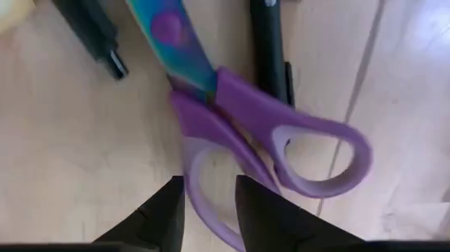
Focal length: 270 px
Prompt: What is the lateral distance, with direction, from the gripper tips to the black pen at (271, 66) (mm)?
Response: 21 millimetres to the right

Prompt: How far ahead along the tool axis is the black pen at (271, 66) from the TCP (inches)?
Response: approx. 0.4 inches

